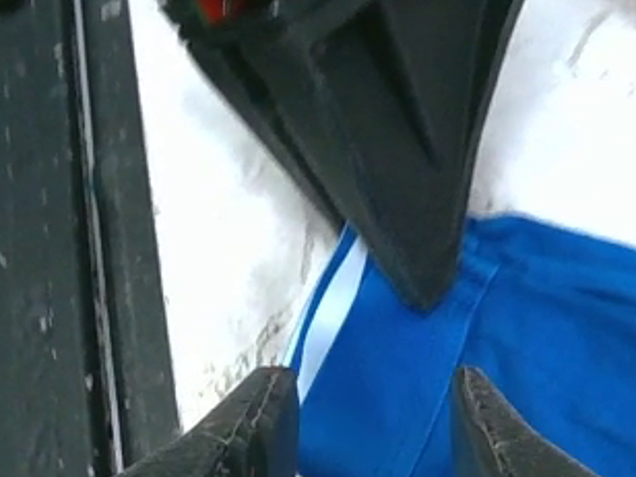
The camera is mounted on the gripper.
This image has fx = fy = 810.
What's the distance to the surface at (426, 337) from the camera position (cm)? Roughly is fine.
20 cm
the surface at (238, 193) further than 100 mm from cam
yes
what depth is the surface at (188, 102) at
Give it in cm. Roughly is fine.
27 cm
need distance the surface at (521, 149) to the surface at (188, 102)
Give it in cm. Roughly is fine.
11 cm
